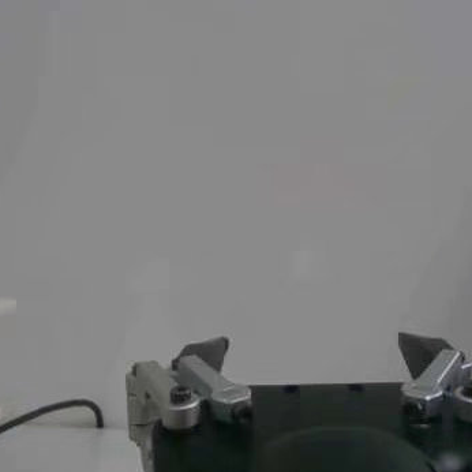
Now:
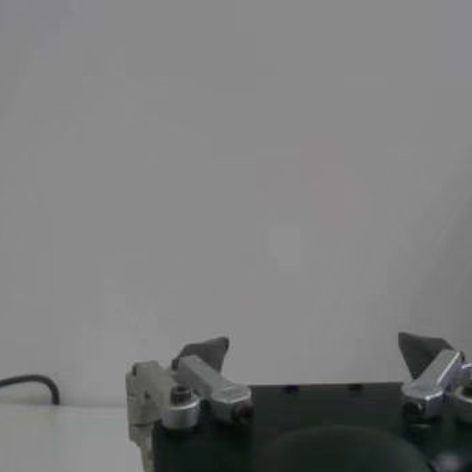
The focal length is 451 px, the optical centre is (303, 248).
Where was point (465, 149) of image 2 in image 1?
out of view
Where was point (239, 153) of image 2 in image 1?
[266, 180]
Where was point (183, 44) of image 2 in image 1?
[211, 80]
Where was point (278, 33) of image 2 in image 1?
[301, 64]
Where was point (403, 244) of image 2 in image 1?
[431, 263]
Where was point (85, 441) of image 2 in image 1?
[127, 463]
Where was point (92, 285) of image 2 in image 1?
[131, 312]
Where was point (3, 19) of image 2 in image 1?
[47, 68]
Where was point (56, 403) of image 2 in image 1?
[100, 426]
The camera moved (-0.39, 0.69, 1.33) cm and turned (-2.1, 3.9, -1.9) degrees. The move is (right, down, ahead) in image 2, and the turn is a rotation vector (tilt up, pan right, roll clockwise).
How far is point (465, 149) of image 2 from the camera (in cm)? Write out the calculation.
Same point in image 1: out of view, so can't triangulate
Depth: about 62.6 cm
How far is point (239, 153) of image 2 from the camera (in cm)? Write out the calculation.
Same point in image 1: (266, 180)
Lens distortion: small
Corrected for the turn = (266, 180) rotated by (2.1, -3.9, 1.9) degrees = (237, 161)
Parallax in y = 161 - 153 = 8 px, too small to triangulate
Depth: about 55.4 cm
